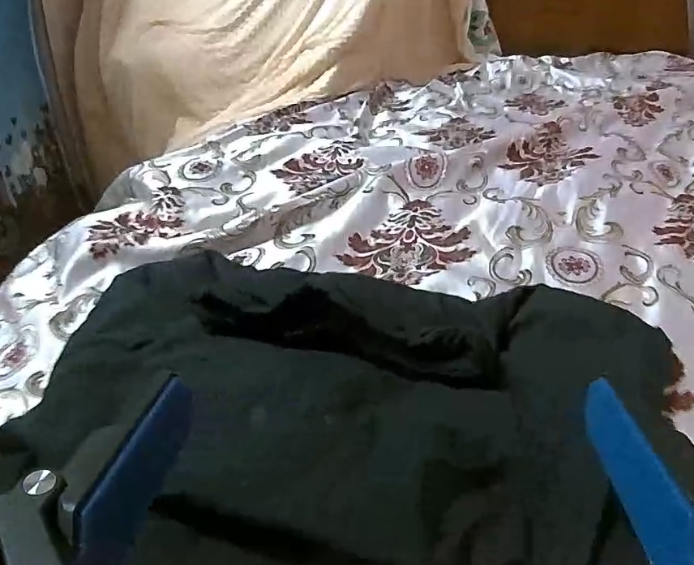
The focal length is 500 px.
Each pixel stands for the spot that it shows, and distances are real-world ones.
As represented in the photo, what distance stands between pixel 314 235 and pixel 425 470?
1.364 ft

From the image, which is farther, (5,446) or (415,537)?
(5,446)

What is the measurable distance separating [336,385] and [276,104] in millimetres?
891

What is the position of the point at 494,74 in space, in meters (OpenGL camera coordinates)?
(0.396, 0.561, -1.241)

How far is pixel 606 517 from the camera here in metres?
0.240

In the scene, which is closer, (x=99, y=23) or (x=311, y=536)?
(x=311, y=536)

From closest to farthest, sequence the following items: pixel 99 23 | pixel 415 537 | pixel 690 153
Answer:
pixel 415 537
pixel 690 153
pixel 99 23

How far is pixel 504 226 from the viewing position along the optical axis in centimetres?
58.7

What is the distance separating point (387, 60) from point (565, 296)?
1.053 metres

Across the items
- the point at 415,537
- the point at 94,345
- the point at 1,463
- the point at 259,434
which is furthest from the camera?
the point at 94,345

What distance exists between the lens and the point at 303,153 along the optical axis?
0.825 m

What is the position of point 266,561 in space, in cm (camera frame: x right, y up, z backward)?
(-5.0, -16.6, -26.4)

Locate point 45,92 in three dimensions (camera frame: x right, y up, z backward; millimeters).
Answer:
(-869, 514, -1169)

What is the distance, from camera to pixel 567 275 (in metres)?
0.494

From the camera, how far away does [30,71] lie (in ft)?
3.528

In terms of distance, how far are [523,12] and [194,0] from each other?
981 millimetres

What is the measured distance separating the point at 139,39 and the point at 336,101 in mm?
579

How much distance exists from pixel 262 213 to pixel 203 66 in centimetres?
71.2

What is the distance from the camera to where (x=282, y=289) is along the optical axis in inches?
15.19

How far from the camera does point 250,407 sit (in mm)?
299

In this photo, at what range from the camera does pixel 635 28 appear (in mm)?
1248

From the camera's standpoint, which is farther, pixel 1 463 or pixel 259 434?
pixel 1 463

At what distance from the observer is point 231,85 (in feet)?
3.789
